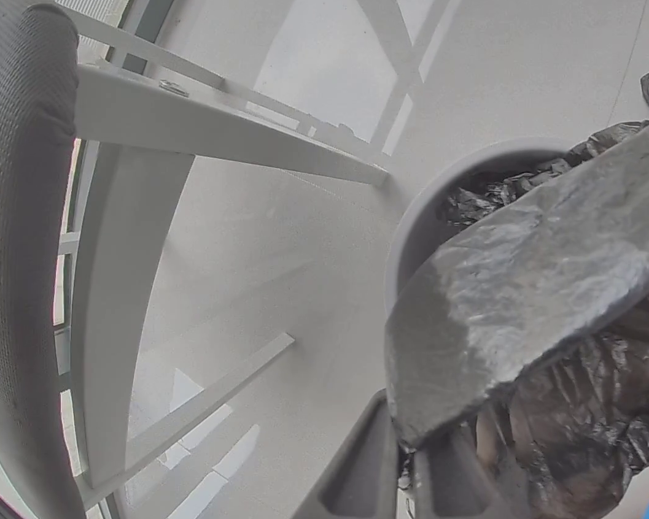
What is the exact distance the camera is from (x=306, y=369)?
57.6cm

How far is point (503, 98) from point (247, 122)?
386 mm

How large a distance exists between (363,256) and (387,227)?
0.059 metres

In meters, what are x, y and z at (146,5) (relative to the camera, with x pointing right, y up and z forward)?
(-0.408, 0.513, 0.521)

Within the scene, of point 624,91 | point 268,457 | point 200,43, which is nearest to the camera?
point 624,91

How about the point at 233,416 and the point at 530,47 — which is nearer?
the point at 530,47

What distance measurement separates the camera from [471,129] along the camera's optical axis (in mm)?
392

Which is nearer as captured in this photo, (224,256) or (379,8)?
(379,8)

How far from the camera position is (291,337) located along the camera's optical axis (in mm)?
564

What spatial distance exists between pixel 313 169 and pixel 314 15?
38.8 cm

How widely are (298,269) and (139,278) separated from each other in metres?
0.383

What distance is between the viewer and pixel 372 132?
0.452m

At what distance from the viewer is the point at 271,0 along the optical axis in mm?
478

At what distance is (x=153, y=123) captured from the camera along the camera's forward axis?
0.385 ft

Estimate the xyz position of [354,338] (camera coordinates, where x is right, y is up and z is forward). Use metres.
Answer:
(0.047, -0.131, 0.525)

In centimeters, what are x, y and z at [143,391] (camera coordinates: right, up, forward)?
(-50.1, -35.9, 80.7)

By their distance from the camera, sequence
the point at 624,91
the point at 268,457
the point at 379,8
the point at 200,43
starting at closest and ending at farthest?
the point at 624,91, the point at 379,8, the point at 200,43, the point at 268,457

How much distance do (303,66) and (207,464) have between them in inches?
37.28

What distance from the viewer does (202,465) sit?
778 mm

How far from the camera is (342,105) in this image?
463 millimetres

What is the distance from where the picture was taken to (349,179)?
1.111 feet

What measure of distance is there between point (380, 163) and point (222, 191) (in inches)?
11.71
